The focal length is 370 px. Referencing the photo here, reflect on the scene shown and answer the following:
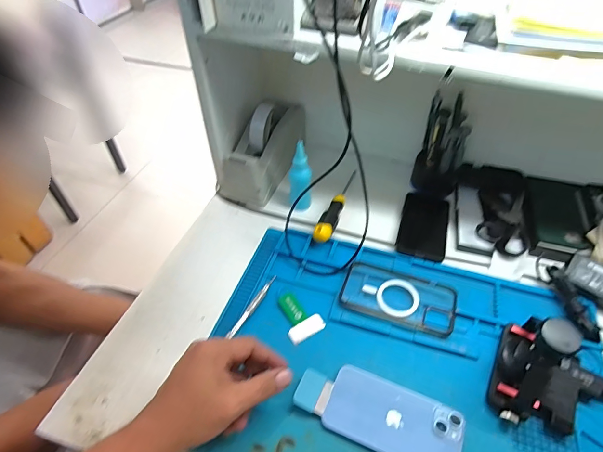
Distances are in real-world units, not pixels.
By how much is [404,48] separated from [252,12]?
0.178 meters

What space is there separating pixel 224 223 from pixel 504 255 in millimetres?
434

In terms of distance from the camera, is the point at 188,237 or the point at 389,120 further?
the point at 389,120

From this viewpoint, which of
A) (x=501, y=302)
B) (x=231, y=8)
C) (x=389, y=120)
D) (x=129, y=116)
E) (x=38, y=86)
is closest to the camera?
(x=231, y=8)

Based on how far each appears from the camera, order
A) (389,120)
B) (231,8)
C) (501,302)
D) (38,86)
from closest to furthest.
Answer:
(231,8), (501,302), (389,120), (38,86)

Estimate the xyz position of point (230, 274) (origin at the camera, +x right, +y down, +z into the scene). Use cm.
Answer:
(-9.9, 6.9, 53.1)

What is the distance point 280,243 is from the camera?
0.567 metres

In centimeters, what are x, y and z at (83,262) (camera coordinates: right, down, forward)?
(-97.1, 16.6, 172.0)

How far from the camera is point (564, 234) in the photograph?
0.549 meters

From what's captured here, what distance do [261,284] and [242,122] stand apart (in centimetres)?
29.5

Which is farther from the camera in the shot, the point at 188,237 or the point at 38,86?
the point at 38,86

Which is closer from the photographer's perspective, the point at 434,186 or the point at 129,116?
the point at 434,186

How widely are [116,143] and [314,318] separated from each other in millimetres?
1572

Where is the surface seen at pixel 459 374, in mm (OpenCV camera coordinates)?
(188, 177, 424)

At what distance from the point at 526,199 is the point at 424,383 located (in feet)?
1.261

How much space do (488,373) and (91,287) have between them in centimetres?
73.9

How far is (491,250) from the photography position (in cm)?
54.8

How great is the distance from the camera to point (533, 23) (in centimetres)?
41.3

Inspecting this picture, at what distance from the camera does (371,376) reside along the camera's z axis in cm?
42.4

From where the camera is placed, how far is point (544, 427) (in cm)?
38.3

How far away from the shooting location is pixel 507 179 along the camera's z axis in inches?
25.67

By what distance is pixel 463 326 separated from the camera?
1.528 ft

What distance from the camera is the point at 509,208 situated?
60.1 centimetres
